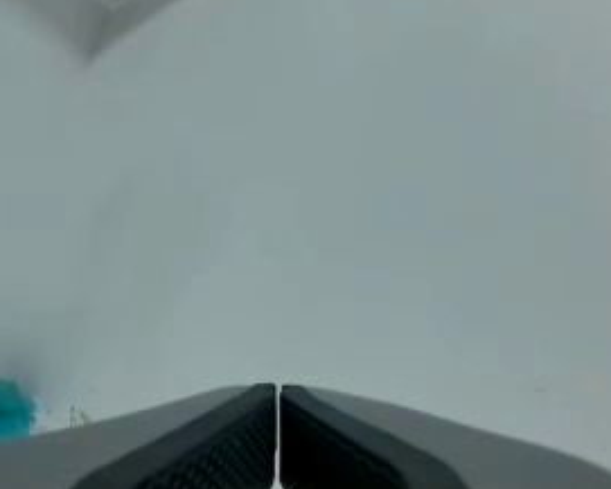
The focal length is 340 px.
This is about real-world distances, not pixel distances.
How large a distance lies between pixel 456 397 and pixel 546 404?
147mm

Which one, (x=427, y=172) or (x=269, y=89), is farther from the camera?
(x=269, y=89)

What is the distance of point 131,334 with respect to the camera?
1.819 feet

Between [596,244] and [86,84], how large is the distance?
1061mm

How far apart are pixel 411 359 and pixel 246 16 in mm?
701

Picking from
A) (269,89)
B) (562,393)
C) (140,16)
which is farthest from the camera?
(140,16)

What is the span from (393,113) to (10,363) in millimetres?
915

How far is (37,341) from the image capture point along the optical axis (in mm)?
585

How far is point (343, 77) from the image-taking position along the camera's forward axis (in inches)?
21.72

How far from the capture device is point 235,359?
52.2 centimetres

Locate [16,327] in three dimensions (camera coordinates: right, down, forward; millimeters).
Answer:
(-621, 192, 588)

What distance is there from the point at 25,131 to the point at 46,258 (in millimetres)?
274

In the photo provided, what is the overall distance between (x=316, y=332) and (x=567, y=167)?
48.2cm

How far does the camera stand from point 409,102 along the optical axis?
0.53 meters

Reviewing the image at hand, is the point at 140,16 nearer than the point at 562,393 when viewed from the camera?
No

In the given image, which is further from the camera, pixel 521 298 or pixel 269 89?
pixel 269 89

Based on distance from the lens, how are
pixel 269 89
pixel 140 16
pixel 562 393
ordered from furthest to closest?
pixel 140 16 → pixel 269 89 → pixel 562 393

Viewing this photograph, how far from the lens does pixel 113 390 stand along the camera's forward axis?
0.55m

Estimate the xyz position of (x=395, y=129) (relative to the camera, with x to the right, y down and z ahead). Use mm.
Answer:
(148, -185, 527)

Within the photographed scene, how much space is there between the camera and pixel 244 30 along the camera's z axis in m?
0.60

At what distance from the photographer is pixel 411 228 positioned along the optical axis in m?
0.51

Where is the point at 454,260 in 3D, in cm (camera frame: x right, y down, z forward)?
(22.2, 2.5, 49.0)

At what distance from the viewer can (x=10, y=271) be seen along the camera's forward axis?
57.4 cm
